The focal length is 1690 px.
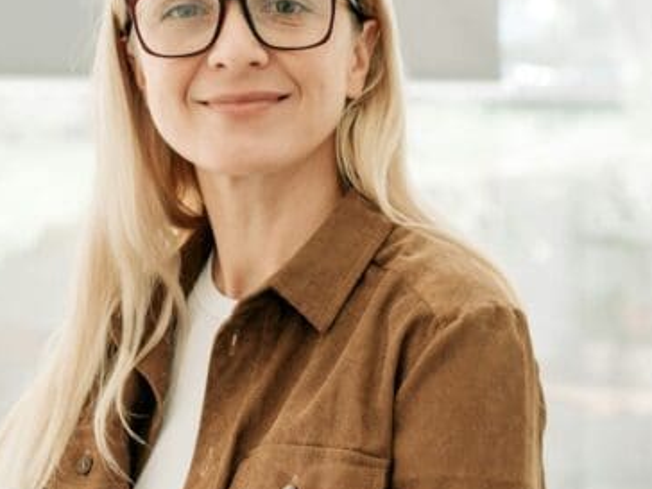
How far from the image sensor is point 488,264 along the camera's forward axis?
4.22ft

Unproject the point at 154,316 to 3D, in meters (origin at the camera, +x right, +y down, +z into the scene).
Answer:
(-0.14, 0.06, 1.47)

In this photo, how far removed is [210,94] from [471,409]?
33 cm

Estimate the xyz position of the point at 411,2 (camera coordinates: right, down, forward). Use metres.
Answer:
(0.15, -0.41, 2.90)

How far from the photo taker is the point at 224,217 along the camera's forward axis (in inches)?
54.8

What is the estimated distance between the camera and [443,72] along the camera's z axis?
2944 mm

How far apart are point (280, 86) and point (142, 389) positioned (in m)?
0.30

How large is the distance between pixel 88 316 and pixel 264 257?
0.20 meters

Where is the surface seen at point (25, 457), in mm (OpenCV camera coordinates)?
(-251, 180, 1458)

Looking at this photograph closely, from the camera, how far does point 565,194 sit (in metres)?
3.30

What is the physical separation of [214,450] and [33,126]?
5.43 ft

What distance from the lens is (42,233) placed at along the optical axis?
9.44ft

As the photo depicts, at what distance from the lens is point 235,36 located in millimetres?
1297

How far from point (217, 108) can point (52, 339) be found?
1.14 feet

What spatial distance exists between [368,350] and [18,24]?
1581 millimetres

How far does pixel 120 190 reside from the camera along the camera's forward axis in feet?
4.84

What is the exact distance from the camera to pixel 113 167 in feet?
4.86

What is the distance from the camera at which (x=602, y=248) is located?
3353 millimetres
